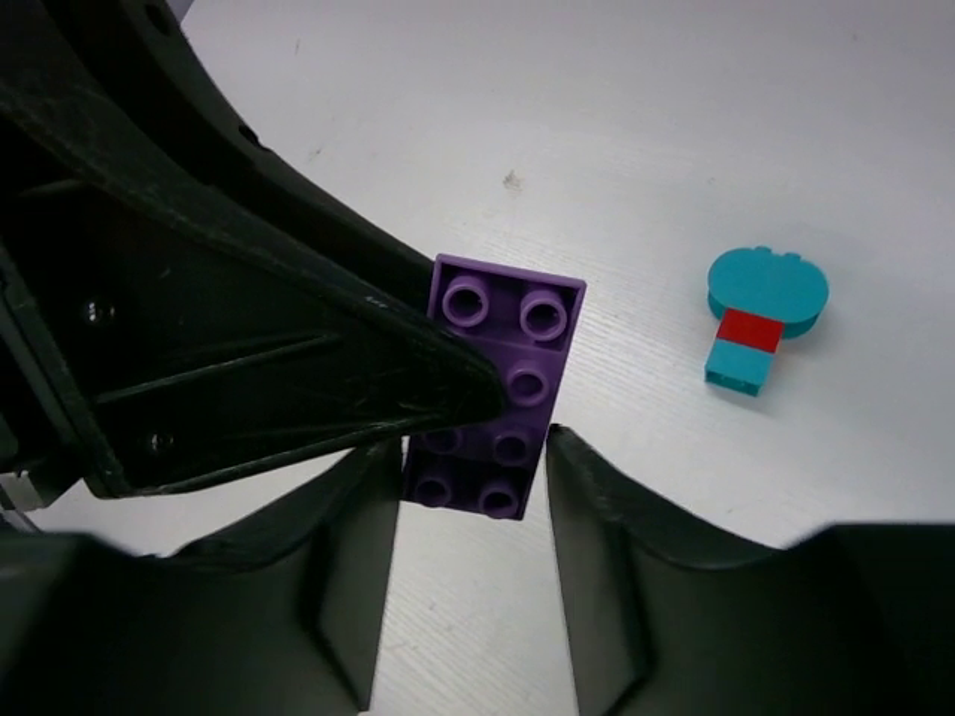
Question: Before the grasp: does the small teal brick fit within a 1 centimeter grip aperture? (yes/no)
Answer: no

